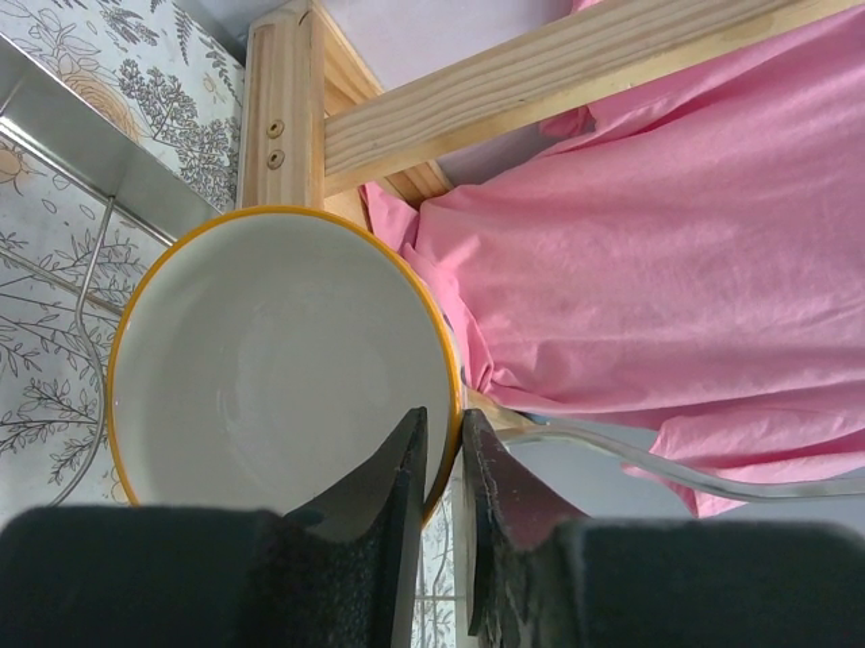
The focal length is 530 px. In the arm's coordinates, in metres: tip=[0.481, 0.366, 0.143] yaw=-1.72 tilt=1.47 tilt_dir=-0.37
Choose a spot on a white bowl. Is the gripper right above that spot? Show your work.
White bowl: pixel (277, 343)
Spot straight below the gripper: (305, 414)
Error right in the picture ≈ -0.011 m
Error up in the picture ≈ 0.020 m
Picture right, in the arm's axes = (cos(yaw), sin(yaw)) = (cos(-1.72), sin(-1.72)) = (-0.149, -0.989)
Picture up, in the arm's axes = (-sin(yaw), cos(yaw)) = (0.989, -0.149)
Move = error right × picture right + error up × picture up = -0.011 × (-0.149, -0.989) + 0.020 × (0.989, -0.149) = (0.021, 0.008) m
Goal = tip + move = (0.481, 0.366) + (0.021, 0.008) = (0.502, 0.374) m
Length of the move = √(0.021² + 0.008²) = 0.022 m
Lined up (within 0.02 m)? 0.022 ≥ 0.02, so no
